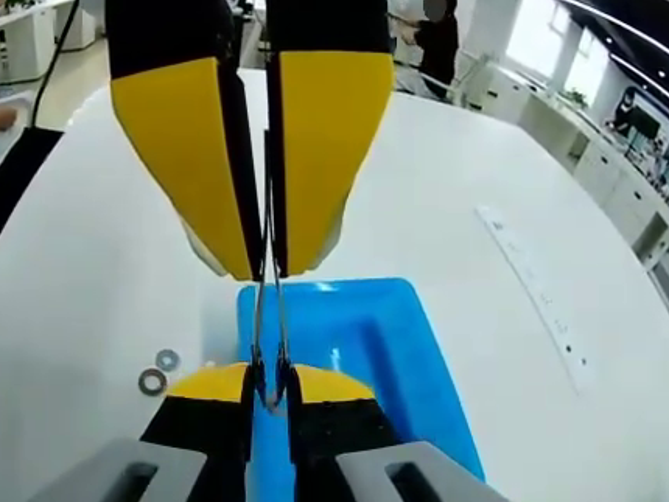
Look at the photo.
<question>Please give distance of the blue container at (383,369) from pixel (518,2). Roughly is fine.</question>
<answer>4934 millimetres.</answer>
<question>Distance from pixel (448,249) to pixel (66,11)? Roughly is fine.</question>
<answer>4352 millimetres.</answer>
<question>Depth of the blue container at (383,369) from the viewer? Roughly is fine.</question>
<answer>234 millimetres.</answer>
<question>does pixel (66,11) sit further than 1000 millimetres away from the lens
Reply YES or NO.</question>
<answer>YES.</answer>
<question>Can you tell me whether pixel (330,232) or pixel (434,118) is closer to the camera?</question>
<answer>Pixel (330,232).</answer>
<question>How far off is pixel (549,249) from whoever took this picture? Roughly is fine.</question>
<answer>435 millimetres.</answer>
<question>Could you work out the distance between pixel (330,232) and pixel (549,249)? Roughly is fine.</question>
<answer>500 millimetres.</answer>
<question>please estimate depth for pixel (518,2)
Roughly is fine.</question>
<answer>2917 millimetres.</answer>
